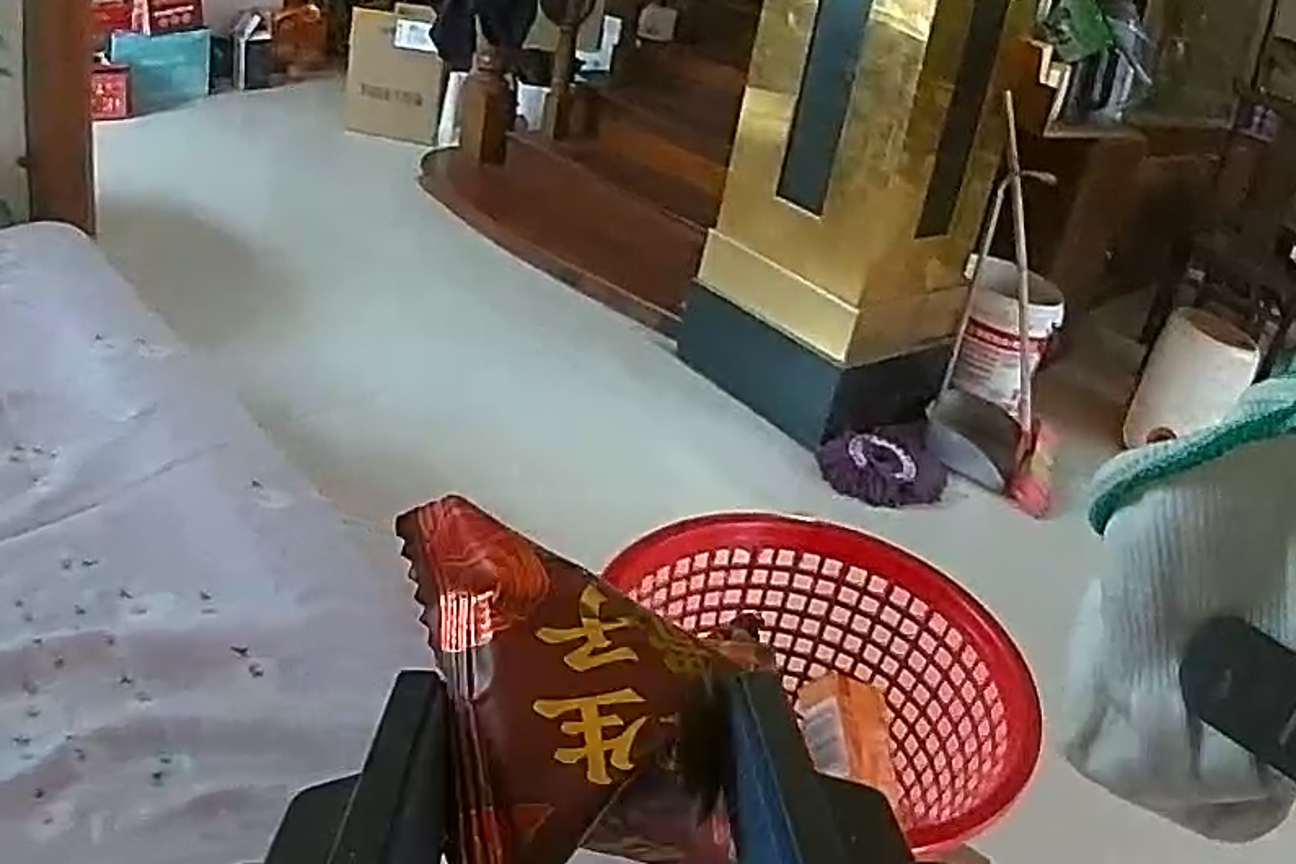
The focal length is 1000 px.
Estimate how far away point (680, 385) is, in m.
2.34
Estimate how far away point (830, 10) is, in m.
1.84
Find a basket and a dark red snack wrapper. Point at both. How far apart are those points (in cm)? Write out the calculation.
Basket: pixel (837, 603), depth: about 50.6 cm
Dark red snack wrapper: pixel (582, 742), depth: about 10.3 cm
Offset across the image: about 14.0 cm
Depth offset = 50.6 - 10.3 = 40.3 cm
Total distance = sqrt(offset across the image^2 + depth offset^2) = sqrt(14.0^2 + 40.3^2) = 42.7 cm
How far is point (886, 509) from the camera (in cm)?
202.4
